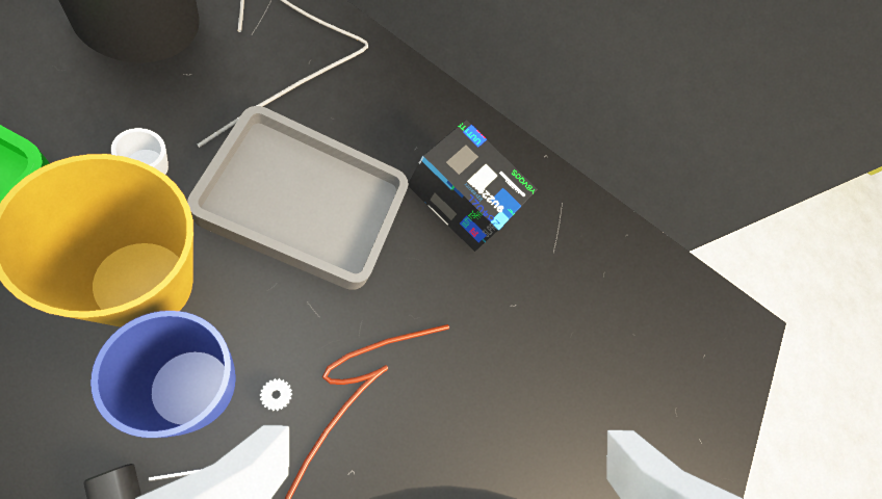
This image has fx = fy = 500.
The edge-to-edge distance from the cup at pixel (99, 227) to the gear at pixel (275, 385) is 8 centimetres.
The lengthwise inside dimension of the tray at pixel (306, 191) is 12 centimetres.
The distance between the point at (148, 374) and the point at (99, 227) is 10 centimetres.
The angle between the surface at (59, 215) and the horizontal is 82°.
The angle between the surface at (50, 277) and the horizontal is 82°.
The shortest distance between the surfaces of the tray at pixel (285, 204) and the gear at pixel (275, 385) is 8 centimetres.
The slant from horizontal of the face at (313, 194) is 0°.
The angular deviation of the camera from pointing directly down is 26°.
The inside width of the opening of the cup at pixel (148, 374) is 5 centimetres.
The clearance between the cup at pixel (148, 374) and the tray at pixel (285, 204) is 7 centimetres.
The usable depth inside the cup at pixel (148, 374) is 9 centimetres.
